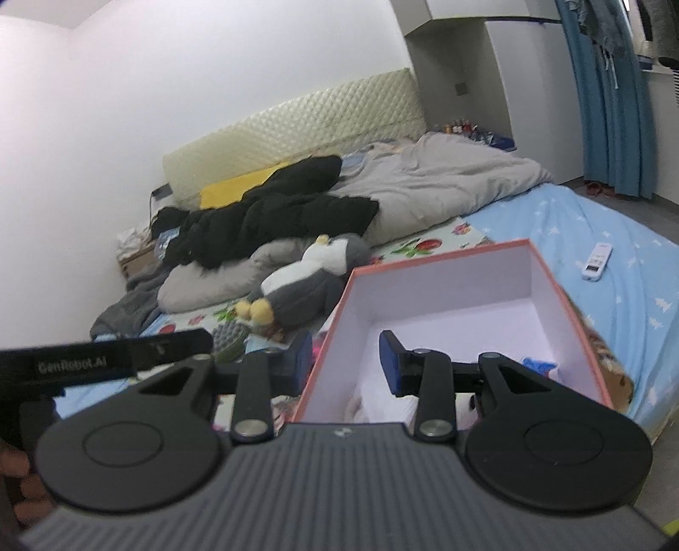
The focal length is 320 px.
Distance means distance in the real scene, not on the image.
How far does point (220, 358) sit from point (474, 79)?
7.263ft

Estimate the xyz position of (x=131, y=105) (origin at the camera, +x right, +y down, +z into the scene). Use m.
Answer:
(-1.570, -1.168, 1.718)

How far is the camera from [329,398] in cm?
37.0

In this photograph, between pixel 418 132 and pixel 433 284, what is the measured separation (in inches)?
70.16

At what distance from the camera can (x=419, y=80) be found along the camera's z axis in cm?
187.3

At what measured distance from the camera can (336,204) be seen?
78.1 cm

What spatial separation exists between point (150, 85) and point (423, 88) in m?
1.96

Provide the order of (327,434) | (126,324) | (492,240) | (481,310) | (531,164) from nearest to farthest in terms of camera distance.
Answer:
(327,434)
(481,310)
(492,240)
(126,324)
(531,164)

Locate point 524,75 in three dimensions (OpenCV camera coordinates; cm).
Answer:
(114.5, -119.8, 149.4)

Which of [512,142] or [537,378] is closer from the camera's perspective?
[537,378]

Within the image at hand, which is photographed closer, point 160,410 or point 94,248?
point 160,410

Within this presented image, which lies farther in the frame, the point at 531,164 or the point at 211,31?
the point at 211,31

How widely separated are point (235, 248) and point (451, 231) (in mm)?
619

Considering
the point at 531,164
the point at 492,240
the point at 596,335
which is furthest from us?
the point at 531,164

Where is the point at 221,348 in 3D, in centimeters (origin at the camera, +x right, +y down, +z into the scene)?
(-25.2, 17.3, 59.6)

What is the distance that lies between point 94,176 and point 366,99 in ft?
6.30

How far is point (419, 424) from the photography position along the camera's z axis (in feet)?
0.21

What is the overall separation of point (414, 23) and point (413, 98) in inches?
21.37

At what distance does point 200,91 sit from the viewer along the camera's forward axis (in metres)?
1.80

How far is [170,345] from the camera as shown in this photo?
0.501 feet

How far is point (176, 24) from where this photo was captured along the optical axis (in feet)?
5.02

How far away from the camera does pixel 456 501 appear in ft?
0.13

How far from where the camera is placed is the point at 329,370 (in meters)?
0.39
